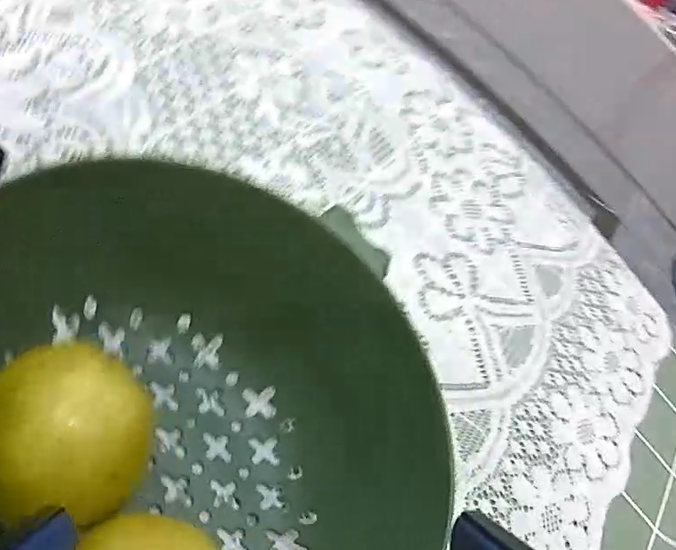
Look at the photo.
> Say which is nearer to the lens: the spot at pixel <467, 279> or the spot at pixel <387, 333>.
[1] the spot at pixel <467, 279> [2] the spot at pixel <387, 333>
[2] the spot at pixel <387, 333>
> What's the range from the camera to the spot at pixel <276, 539>?
[1] 15.8 in [2] 10.2 in [3] 6.6 in
[2] 10.2 in
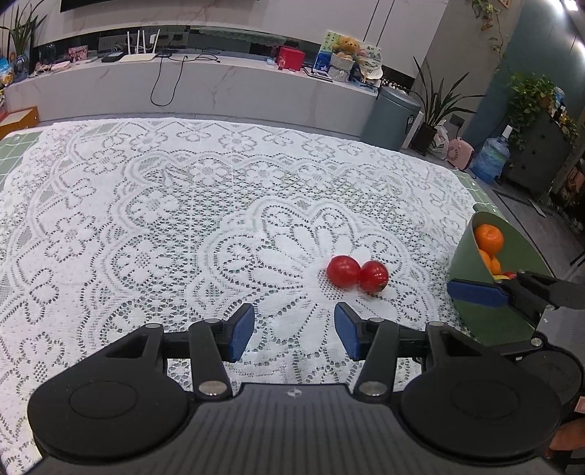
> Say which is nearer to the lens: the spot at pixel <424, 308> or the spot at pixel <194, 339>.
[1] the spot at pixel <424, 308> [2] the spot at pixel <194, 339>
[2] the spot at pixel <194, 339>
> What's the range from the camera to the spot at pixel <273, 12>?
[1] 45.0 in [2] 108.8 in [3] 70.0 in [4] 169.2 in
[1] 45.0 in
